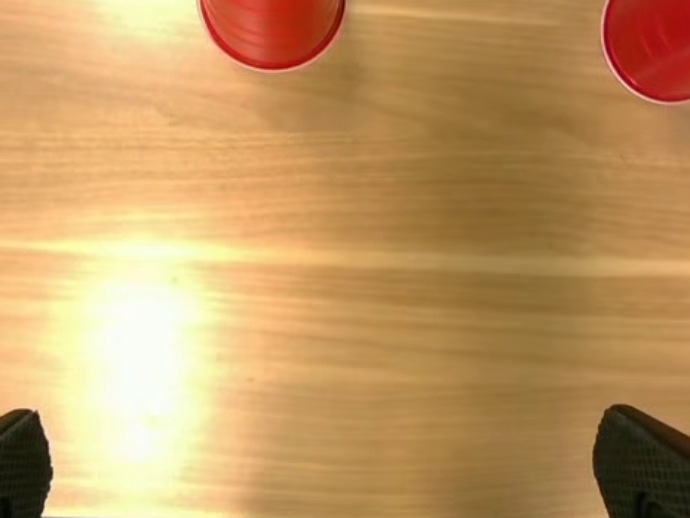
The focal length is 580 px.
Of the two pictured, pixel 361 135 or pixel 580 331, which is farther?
pixel 580 331

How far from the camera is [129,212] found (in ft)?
1.196

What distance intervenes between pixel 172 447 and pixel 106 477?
4.7 cm

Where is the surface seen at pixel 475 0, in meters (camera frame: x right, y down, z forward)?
(0.086, -0.171, 0.383)

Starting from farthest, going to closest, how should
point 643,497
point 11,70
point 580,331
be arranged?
point 580,331, point 11,70, point 643,497

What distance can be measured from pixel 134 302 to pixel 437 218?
0.672ft

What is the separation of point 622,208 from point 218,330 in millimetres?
284

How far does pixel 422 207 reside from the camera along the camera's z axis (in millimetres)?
387

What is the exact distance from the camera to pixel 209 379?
377 mm

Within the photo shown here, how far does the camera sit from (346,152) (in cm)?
37.9

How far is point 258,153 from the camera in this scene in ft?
1.221

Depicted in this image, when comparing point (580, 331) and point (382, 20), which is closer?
point (382, 20)

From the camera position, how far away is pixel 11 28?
13.73 inches

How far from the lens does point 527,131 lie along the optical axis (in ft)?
1.287

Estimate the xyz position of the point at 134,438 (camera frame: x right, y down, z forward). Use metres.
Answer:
(-0.138, 0.117, 0.373)

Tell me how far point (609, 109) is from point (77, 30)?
353 mm

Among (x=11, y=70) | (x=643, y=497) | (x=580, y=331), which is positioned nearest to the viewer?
(x=643, y=497)

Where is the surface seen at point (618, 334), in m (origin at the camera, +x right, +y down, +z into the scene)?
(0.187, 0.052, 0.408)

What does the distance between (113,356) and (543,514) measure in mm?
311

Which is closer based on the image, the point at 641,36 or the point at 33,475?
the point at 33,475

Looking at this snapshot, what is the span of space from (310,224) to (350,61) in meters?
0.109

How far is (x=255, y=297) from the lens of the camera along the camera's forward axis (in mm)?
377

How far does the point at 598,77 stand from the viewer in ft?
1.299
